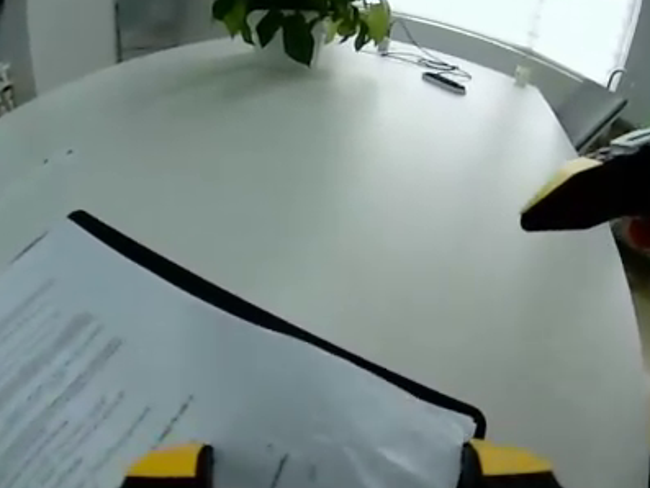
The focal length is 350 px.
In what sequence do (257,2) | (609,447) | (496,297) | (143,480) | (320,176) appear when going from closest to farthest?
(143,480), (609,447), (496,297), (320,176), (257,2)

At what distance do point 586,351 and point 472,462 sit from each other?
0.150 meters

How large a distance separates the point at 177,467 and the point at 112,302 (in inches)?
4.57

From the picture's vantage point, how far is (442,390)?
148mm

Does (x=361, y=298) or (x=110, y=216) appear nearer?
(x=361, y=298)

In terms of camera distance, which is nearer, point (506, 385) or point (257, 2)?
point (506, 385)

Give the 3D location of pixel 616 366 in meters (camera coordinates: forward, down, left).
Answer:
(0.162, 0.076, -0.201)

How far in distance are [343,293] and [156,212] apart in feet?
0.498

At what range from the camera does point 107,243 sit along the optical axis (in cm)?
20.3

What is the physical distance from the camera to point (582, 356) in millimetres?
168

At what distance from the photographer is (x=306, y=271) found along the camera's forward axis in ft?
0.661

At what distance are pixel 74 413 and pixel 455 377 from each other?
7.28 inches

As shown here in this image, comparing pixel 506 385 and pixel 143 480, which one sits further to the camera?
pixel 506 385

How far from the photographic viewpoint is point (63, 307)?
0.154 metres

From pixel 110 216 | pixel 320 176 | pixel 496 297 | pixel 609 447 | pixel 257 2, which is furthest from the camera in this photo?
pixel 257 2

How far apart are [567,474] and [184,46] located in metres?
1.294

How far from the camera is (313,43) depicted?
20.76 inches

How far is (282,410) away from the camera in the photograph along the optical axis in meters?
0.125

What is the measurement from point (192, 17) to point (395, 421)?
3046 millimetres

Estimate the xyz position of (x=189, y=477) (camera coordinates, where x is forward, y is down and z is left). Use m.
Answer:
(0.076, 0.064, 0.040)

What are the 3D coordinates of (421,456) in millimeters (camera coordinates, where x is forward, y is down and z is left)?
(111, 81, -37)

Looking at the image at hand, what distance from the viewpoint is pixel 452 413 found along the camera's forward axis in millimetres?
132

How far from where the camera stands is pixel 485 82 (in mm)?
918
